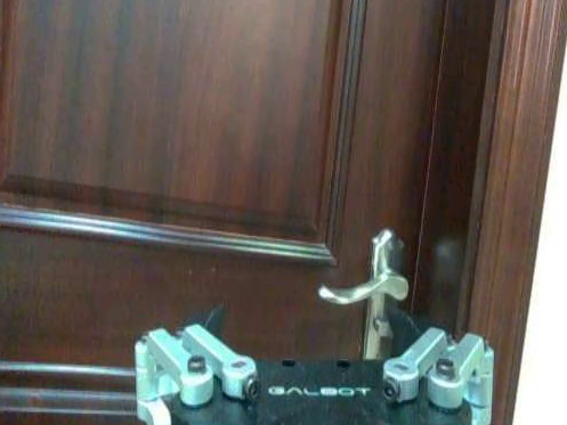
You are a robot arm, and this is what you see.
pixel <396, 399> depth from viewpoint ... 13.3 cm
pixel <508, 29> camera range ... 39.7 cm
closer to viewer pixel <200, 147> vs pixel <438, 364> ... pixel <438, 364>
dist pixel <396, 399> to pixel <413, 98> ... 41.9 cm
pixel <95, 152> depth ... 44.1 cm
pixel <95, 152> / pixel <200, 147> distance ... 12.2 cm
